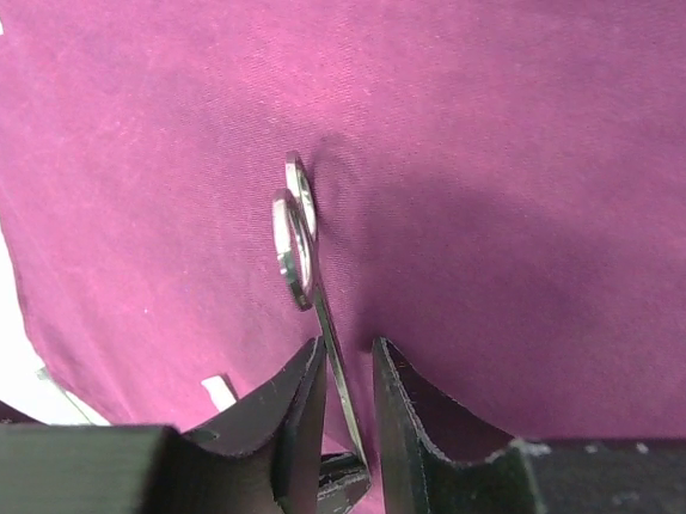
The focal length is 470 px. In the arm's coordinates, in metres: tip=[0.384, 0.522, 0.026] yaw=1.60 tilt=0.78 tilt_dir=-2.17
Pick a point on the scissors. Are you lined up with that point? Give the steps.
Scissors: at (301, 225)
Spot straight below the gripper: (356, 343)
Error right in the image ~ -0.004 m
Error up in the image ~ 0.043 m
Image right, in the arm's axes = (cos(yaw), sin(yaw)) = (cos(1.60), sin(1.60)) = (-0.029, 1.000)
Image up, in the arm's axes = (-sin(yaw), cos(yaw)) = (-1.000, -0.029)
Move = error right * image right + error up * image up = -0.004 * (-0.029, 1.000) + 0.043 * (-1.000, -0.029) = (-0.043, -0.005) m
Goal = tip + move = (0.384, 0.522) + (-0.043, -0.005) = (0.341, 0.517) m
Distance to move = sqrt((-0.043)**2 + (-0.005)**2) = 0.043 m
Lined up (within 0.02 m)? 0.043 >= 0.02, so no
